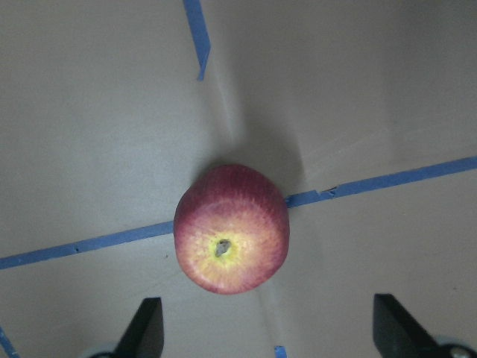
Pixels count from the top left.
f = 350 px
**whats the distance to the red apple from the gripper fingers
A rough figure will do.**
51 mm

